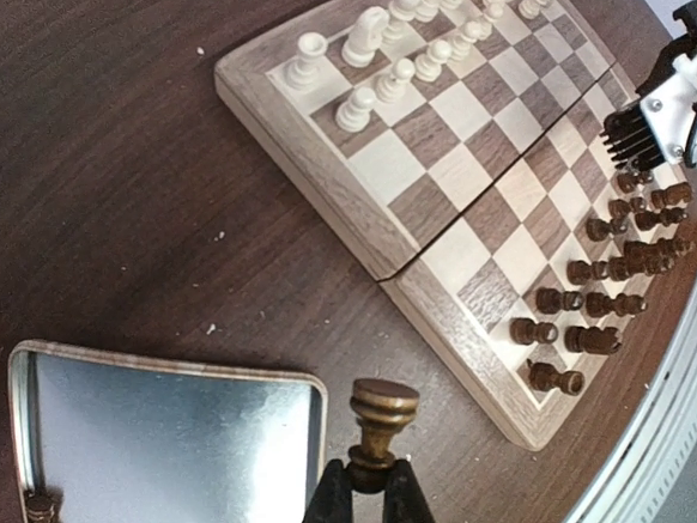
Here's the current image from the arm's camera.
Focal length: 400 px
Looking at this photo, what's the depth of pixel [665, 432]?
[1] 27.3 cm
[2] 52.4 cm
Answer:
[1] 27.3 cm
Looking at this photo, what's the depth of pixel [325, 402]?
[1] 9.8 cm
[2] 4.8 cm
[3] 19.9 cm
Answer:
[3] 19.9 cm
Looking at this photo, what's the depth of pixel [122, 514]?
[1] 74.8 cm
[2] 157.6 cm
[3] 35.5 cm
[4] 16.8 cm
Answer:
[4] 16.8 cm
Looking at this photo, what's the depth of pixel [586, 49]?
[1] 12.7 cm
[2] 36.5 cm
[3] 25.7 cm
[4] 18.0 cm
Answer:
[3] 25.7 cm
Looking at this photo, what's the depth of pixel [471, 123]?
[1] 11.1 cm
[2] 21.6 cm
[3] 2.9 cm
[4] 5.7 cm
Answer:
[2] 21.6 cm
